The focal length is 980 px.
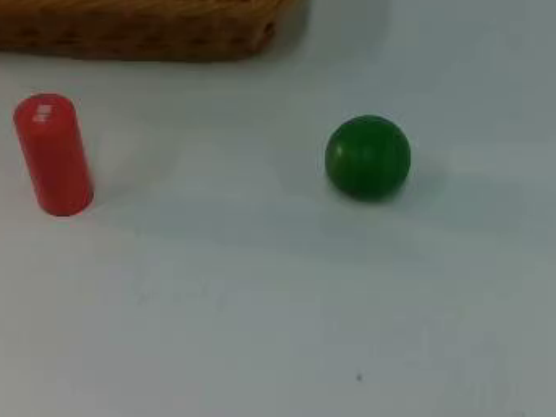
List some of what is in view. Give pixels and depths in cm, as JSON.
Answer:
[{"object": "green ball", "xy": [366, 157], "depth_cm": 49.2}, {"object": "red cylinder", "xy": [55, 154], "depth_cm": 48.1}, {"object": "basket", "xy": [55, 25], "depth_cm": 56.8}]

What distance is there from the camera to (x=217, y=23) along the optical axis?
557mm

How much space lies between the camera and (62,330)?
467 mm

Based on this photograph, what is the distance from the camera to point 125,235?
1.655 feet

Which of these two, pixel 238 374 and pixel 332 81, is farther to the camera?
pixel 332 81

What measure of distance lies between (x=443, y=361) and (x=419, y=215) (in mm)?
89

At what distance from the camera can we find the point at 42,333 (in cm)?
46.6

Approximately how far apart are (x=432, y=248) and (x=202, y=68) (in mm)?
186

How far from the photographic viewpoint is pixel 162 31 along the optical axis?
56.8cm

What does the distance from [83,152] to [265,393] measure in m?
0.157

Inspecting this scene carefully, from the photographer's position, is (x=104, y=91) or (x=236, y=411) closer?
(x=236, y=411)

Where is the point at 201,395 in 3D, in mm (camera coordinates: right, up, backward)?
(-34, -84, -441)

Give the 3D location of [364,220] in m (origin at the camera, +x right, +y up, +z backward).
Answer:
(0.045, -0.006, -0.506)

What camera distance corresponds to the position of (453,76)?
57.8 cm

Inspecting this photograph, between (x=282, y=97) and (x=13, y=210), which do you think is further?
(x=282, y=97)

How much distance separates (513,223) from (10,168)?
0.880 ft

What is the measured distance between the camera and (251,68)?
1.927ft

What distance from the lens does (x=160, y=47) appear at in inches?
22.95
